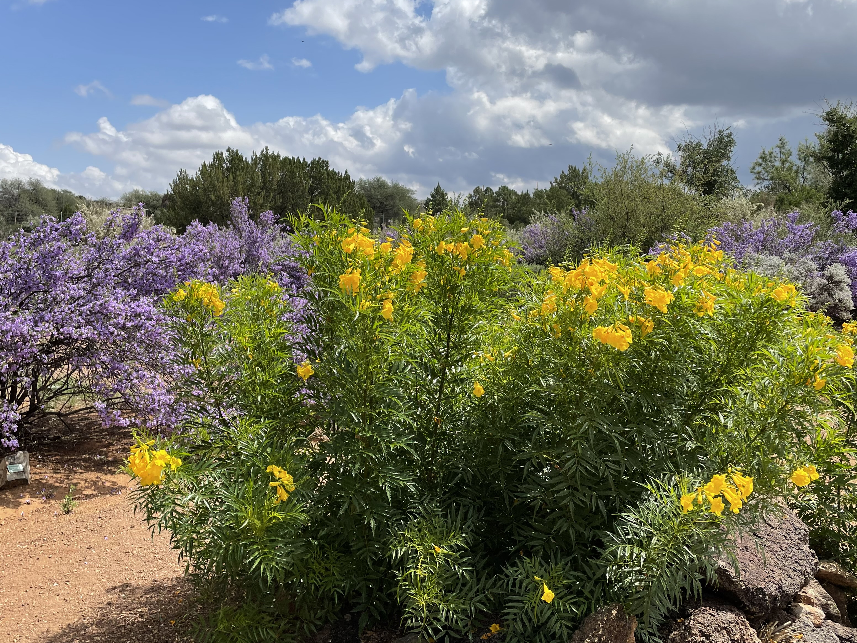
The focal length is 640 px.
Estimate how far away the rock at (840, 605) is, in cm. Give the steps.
Edges: (831, 583), (846, 625)
Actual size ≈ 21.6 cm
Apparent size = √((846 − 831)² + (625 − 583)²) = 45 px
Distance = focal length × actual size / apparent size = 640 × 21.6 / 45 = 307.2 cm
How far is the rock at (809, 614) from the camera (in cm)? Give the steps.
Edges: (789, 607), (825, 618)
Actual size ≈ 15.9 cm
Apparent size = √((825 − 789)² + (618 − 607)²) = 38 px
Distance = focal length × actual size / apparent size = 640 × 15.9 / 38 = 267.8 cm
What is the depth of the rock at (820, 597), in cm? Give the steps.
Edges: (797, 593), (841, 614)
Actual size ≈ 21.2 cm
Apparent size = √((841 − 797)² + (614 − 593)²) = 49 px
Distance = focal length × actual size / apparent size = 640 × 21.2 / 49 = 276.9 cm
